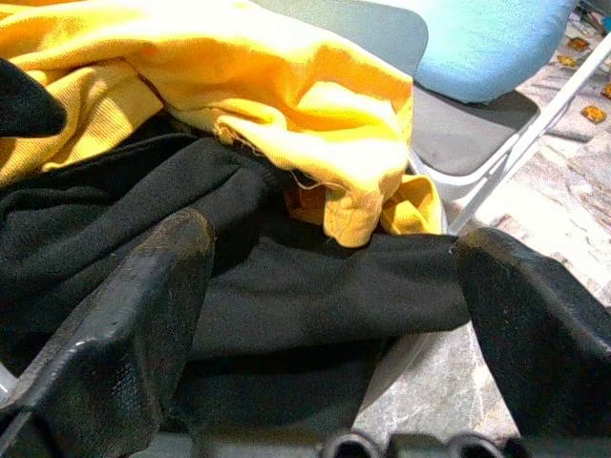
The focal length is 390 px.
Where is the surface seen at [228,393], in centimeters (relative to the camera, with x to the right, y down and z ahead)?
(-3.7, 8.0, 18.6)

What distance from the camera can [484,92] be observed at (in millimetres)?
662

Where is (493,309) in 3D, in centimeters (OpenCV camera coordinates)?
(4.2, 1.8, 8.6)

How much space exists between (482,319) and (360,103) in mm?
184

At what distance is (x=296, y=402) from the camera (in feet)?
0.638

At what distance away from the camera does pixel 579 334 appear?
0.202ft

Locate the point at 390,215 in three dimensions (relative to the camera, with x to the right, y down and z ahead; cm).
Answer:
(6.1, -1.0, 27.5)

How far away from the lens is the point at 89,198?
164mm

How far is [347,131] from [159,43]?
4.55 inches

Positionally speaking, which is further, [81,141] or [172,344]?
[81,141]

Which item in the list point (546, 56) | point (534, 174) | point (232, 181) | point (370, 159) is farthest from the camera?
point (534, 174)

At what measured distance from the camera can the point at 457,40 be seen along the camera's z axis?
642 millimetres

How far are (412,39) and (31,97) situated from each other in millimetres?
366

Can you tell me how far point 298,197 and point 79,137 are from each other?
0.365ft

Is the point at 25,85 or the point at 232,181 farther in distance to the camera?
the point at 232,181

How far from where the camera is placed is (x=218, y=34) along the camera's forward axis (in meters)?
0.182

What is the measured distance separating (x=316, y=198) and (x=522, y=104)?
2.308 ft

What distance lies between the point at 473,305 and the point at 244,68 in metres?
0.161

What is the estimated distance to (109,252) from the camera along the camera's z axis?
0.467 ft

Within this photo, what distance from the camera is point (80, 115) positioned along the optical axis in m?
0.176

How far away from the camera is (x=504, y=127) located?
2.225 feet

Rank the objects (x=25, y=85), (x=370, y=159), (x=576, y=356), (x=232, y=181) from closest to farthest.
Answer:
(x=576, y=356), (x=25, y=85), (x=232, y=181), (x=370, y=159)

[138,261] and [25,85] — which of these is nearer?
[138,261]
